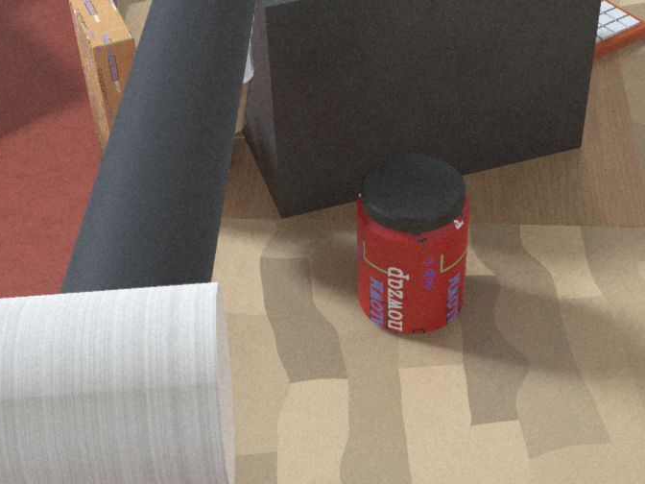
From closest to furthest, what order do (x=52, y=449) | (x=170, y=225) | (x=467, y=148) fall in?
(x=52, y=449), (x=170, y=225), (x=467, y=148)

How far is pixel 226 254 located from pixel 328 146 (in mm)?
130

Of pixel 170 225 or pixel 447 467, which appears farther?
pixel 447 467

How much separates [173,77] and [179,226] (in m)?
0.105

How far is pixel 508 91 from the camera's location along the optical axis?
41.69 inches

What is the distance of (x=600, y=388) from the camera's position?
0.911m

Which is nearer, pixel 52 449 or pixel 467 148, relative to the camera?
pixel 52 449

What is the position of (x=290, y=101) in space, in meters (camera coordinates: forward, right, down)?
(0.990, -0.027, -0.118)

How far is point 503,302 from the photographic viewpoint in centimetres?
98.4

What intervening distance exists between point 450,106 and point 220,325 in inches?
26.84

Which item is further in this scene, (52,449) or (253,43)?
(253,43)

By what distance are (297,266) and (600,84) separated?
15.77 inches

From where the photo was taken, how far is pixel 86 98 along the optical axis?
285.6 centimetres

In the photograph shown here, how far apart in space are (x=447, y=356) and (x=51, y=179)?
1843 millimetres

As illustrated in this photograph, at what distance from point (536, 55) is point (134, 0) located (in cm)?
53.3

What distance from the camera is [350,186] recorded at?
1.073 metres

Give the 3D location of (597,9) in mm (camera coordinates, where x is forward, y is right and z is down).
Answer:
(1030, 240, -203)

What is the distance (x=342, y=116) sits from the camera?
101.8cm

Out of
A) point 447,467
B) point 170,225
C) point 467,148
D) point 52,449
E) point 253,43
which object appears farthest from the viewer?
point 467,148

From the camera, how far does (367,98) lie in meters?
1.014

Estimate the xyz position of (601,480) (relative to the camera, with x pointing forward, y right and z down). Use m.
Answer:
(0.848, 0.200, 0.171)

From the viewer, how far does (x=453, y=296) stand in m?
0.944

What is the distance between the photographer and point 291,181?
104.7 cm
